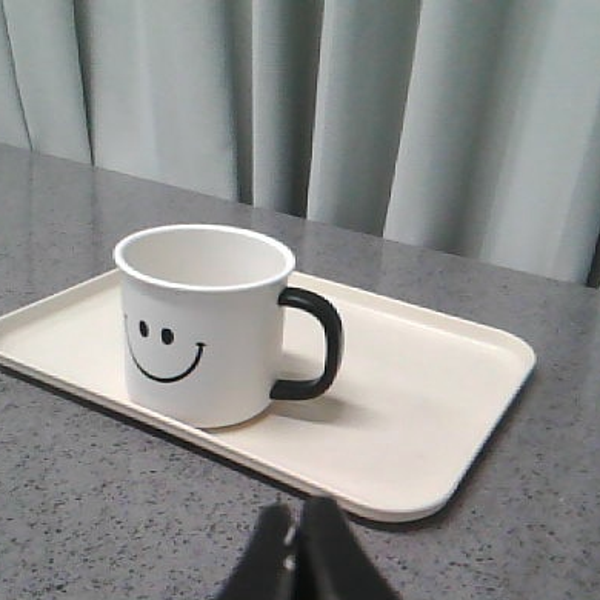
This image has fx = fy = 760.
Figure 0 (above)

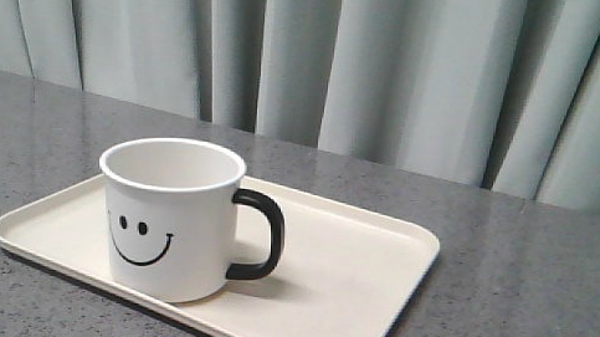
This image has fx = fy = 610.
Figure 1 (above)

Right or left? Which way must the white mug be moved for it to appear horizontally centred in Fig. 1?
Right.
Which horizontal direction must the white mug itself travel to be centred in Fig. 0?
Right.
